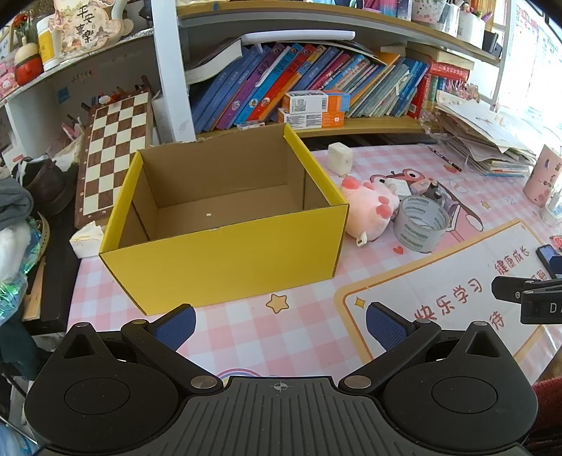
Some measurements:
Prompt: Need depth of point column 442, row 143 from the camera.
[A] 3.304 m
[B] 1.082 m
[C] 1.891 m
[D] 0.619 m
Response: D

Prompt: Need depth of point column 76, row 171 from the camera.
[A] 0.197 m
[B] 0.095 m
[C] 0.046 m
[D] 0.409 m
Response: D

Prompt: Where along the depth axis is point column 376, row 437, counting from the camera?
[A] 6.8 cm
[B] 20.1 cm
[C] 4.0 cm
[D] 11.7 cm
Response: C

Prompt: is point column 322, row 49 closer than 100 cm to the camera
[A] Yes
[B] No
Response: A

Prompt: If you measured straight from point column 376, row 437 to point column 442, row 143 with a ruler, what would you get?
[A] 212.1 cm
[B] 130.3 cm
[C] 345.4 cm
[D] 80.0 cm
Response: D

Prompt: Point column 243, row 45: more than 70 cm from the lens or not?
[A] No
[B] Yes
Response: A

